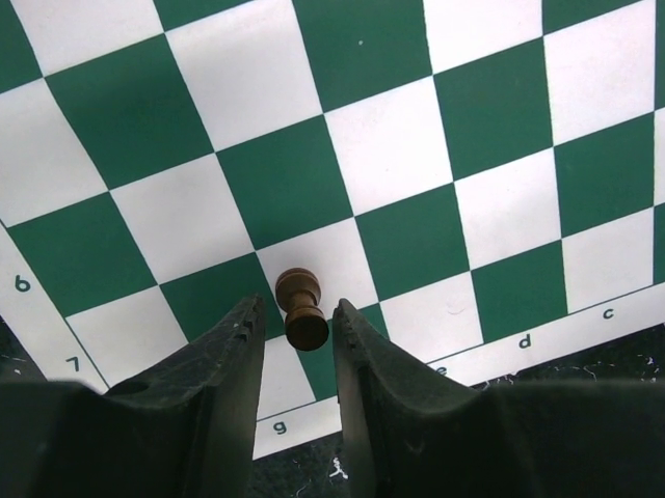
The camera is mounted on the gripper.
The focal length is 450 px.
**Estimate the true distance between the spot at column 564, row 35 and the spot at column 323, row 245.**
4.1 in

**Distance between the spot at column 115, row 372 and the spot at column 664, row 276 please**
8.9 in

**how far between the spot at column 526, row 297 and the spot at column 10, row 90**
7.6 in

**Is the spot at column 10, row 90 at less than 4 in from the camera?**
no

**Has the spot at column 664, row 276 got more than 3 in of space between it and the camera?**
yes

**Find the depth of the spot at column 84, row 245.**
5.8 in

